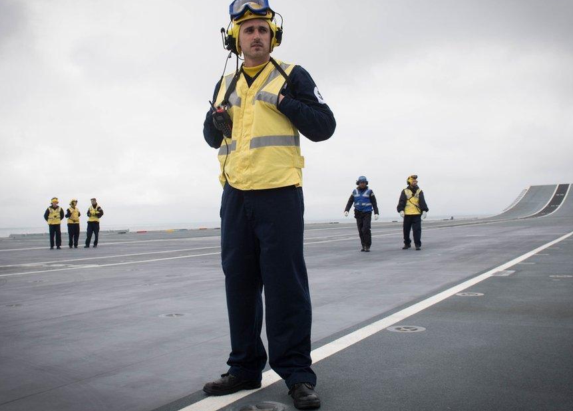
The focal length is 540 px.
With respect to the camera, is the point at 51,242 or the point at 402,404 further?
the point at 51,242

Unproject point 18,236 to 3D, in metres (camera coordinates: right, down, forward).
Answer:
(-15.72, 1.81, 32.15)

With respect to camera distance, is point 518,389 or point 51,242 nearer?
point 518,389

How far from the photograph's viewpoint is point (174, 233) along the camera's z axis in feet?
102

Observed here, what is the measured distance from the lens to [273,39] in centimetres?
316

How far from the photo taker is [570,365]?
327 cm

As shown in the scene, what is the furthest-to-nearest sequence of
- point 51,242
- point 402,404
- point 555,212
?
1. point 555,212
2. point 51,242
3. point 402,404

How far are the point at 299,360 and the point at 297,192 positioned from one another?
35.1 inches

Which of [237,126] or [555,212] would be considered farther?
[555,212]

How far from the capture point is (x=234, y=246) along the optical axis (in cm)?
300

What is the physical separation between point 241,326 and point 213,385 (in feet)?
1.13

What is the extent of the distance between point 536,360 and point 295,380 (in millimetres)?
1651

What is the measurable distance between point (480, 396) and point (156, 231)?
34123 mm

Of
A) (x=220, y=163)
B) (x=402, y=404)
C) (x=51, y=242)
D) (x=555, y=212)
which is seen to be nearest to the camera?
(x=402, y=404)

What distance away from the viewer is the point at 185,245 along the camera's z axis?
1828 centimetres

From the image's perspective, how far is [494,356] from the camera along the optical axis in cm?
352

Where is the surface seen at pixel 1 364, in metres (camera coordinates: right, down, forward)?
(-1.83, 1.03, 3.54)

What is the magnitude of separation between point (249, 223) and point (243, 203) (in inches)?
4.4

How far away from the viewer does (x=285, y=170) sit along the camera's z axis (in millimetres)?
2906

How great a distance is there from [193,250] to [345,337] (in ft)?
37.9

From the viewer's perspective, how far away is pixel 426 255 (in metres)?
12.1

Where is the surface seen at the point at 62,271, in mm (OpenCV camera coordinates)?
(-4018, 1175, 9837)

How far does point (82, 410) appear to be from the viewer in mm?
2692
